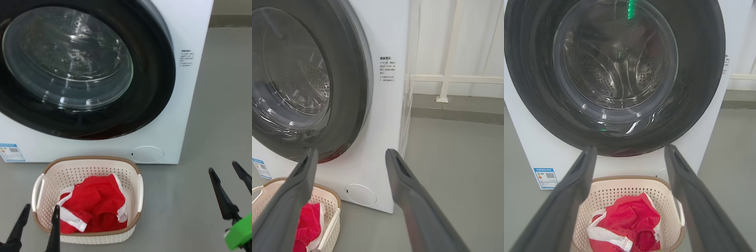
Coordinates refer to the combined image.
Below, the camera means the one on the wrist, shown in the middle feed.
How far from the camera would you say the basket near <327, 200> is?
0.509 m.
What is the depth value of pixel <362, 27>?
0.330 m.
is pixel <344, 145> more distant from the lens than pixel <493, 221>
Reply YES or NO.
NO.
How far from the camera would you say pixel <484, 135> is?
1.046 m.
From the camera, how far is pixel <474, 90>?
1.336 m.
